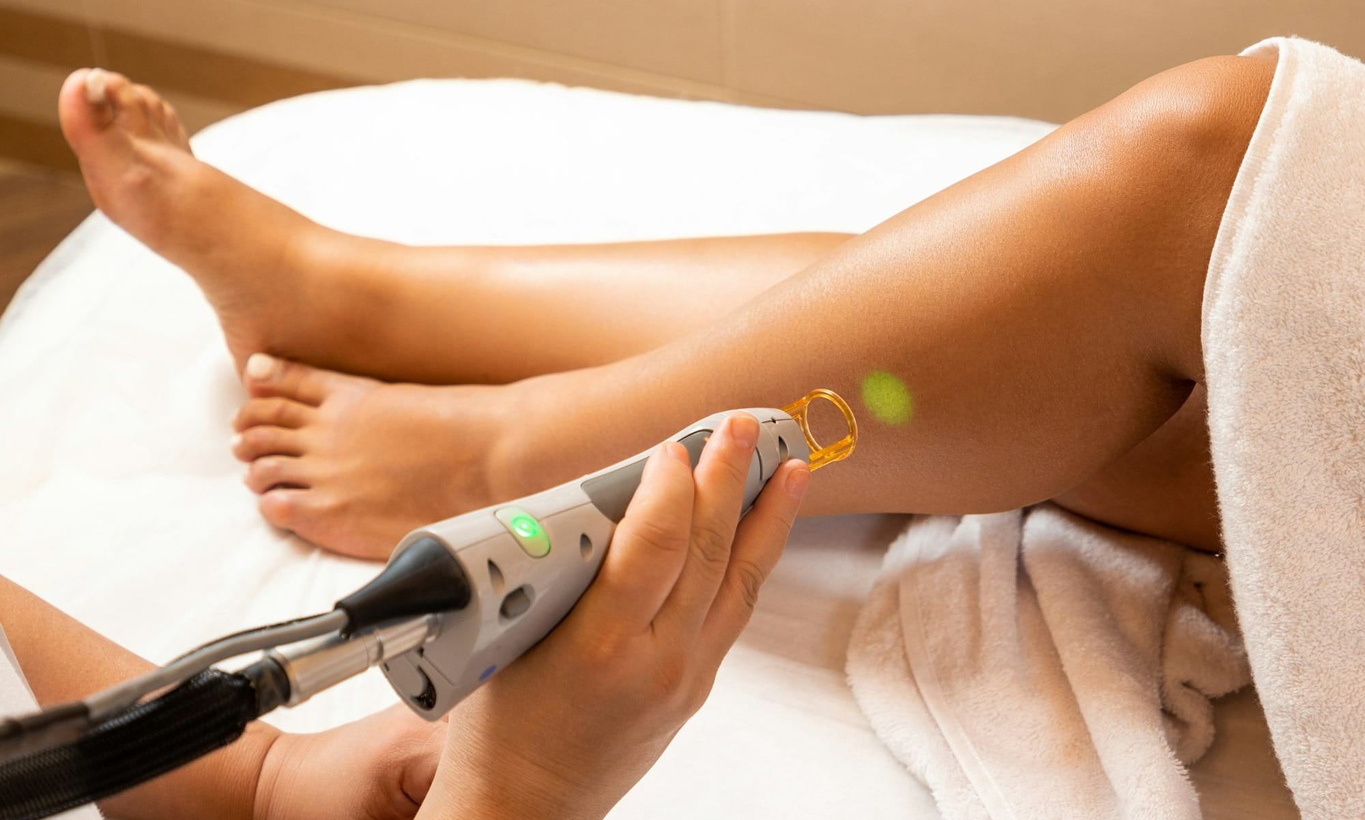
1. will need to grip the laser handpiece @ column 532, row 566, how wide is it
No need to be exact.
roughly 5 centimetres
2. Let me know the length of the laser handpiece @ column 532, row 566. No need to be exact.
Probably 24 centimetres.
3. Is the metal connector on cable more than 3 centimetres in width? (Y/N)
N.
